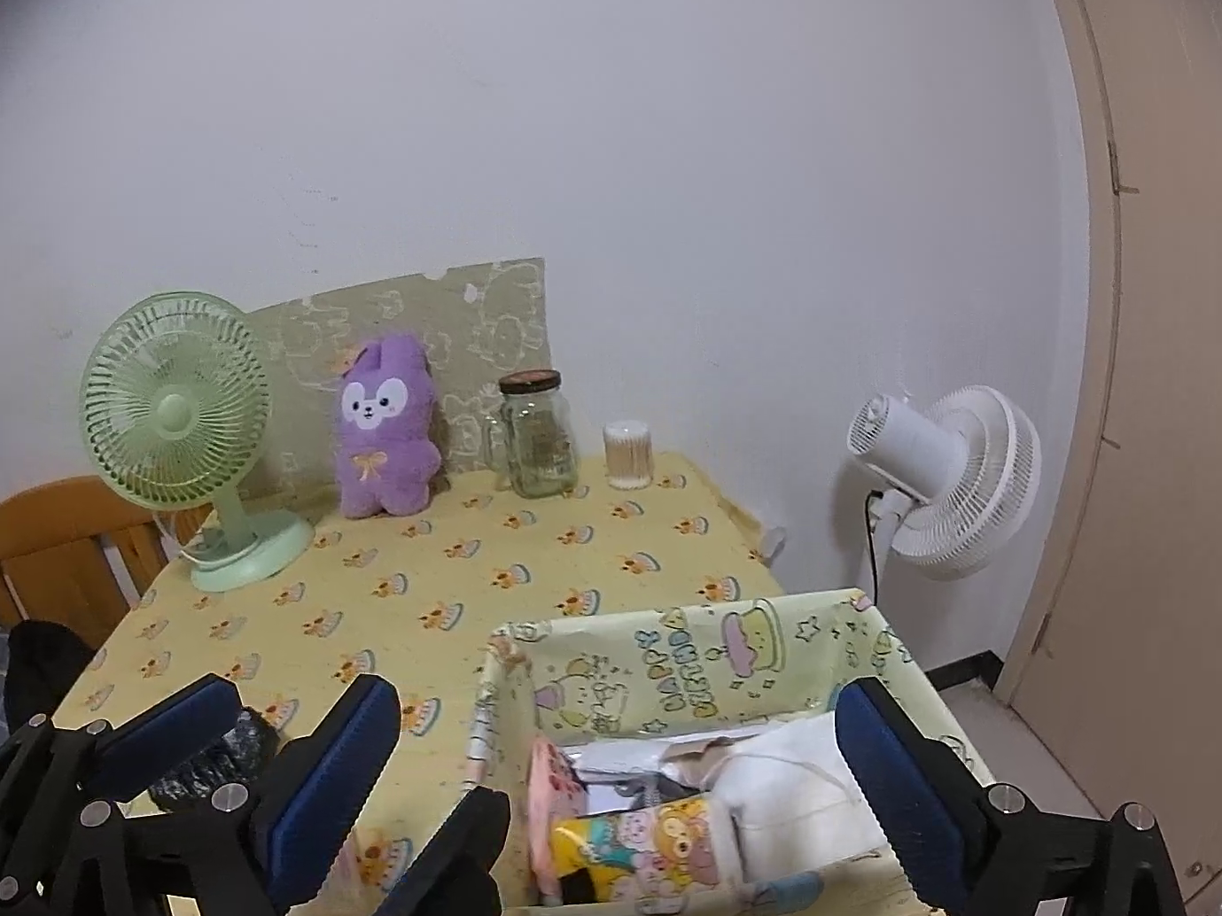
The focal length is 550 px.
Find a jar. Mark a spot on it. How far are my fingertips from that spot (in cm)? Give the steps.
Where the fingertips would meet: pixel (620, 678), depth ≈ 12.9 cm
Jar: pixel (533, 415), depth ≈ 59.7 cm
Forward = object depth - fingertip depth = 59.7 - 12.9 = 46.8 cm
Right of the fingertips ≈ -9.3 cm
Down from the fingertips ≈ -16.2 cm
Straight-line distance = √(forward² + right² + down²) = √(46.8² + (-9.3)² + (-16.2)²) = 50.4 cm
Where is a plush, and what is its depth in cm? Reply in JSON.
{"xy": [386, 460], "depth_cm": 59.2}
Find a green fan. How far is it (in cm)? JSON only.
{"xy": [175, 396], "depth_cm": 36.0}
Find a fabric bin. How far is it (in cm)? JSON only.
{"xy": [711, 663], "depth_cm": 27.3}
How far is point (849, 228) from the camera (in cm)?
65.0
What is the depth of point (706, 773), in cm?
23.2
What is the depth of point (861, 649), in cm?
25.3
